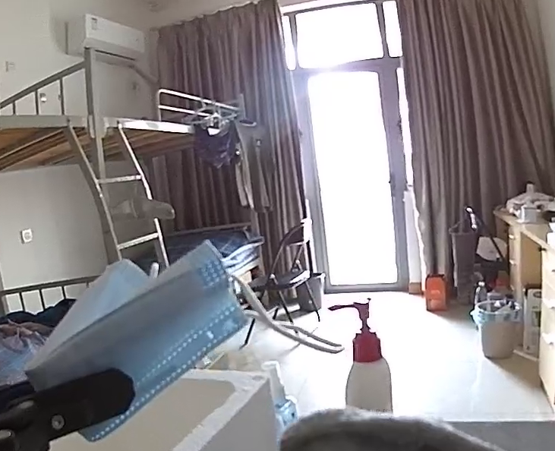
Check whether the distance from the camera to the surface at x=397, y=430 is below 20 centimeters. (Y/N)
Y
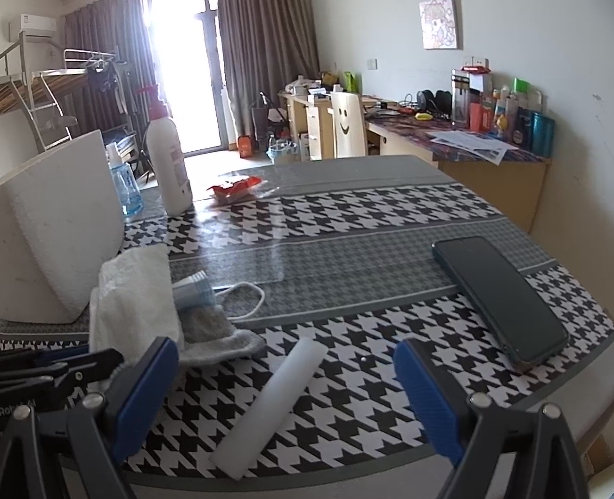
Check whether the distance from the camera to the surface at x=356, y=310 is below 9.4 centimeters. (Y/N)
N
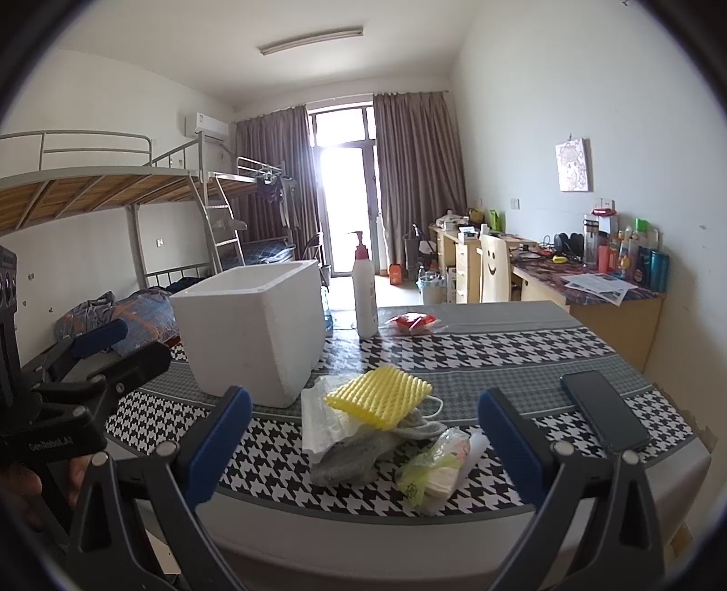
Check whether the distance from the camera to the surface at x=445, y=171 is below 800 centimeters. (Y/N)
Y
